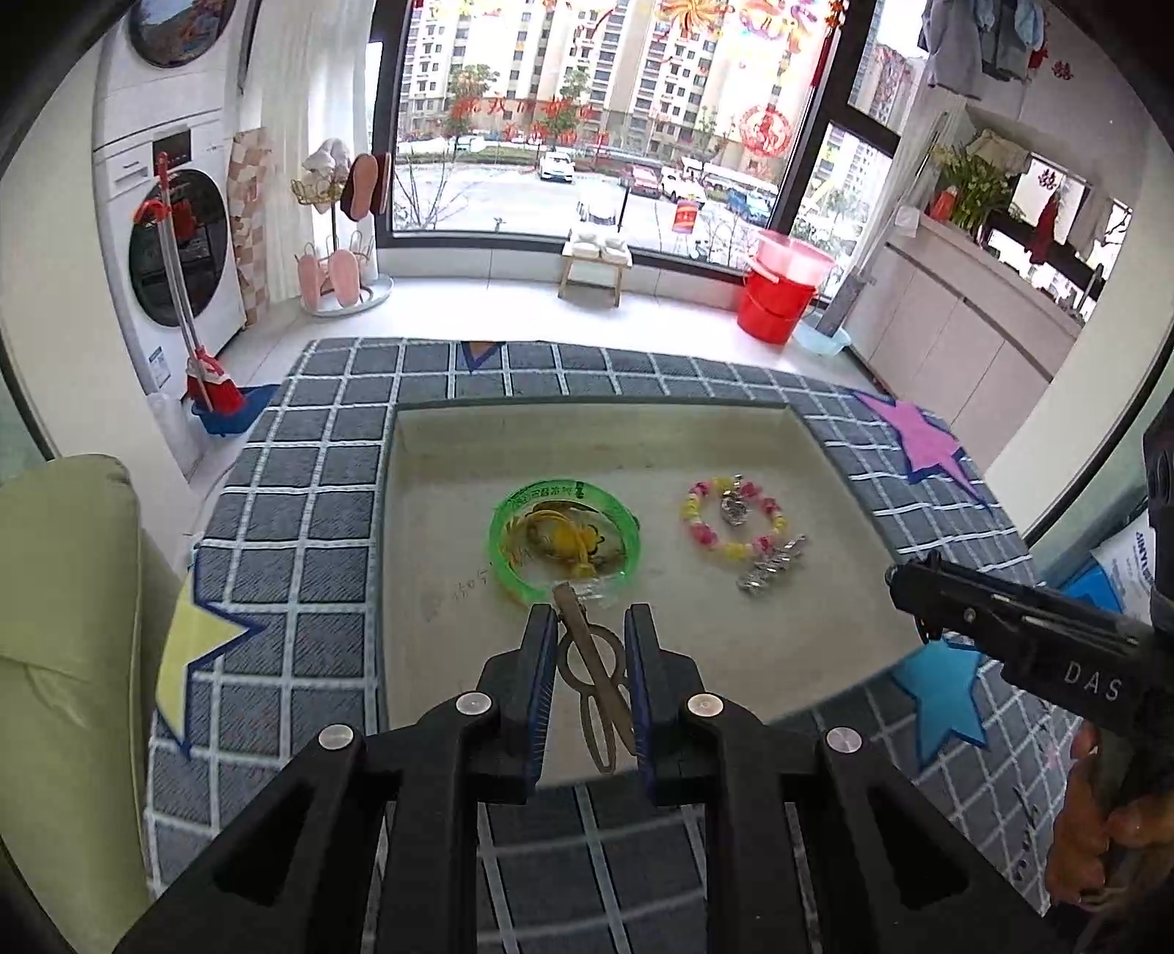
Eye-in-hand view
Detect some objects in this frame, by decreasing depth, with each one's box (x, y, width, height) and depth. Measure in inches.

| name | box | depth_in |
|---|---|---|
| red bucket | [737, 261, 80, 84] | 65.3 |
| small white stool | [558, 241, 74, 66] | 64.6 |
| blue dustpan | [193, 384, 86, 52] | 37.9 |
| colorful bead bracelet | [681, 476, 106, 85] | 11.1 |
| white tray | [382, 401, 538, 383] | 9.2 |

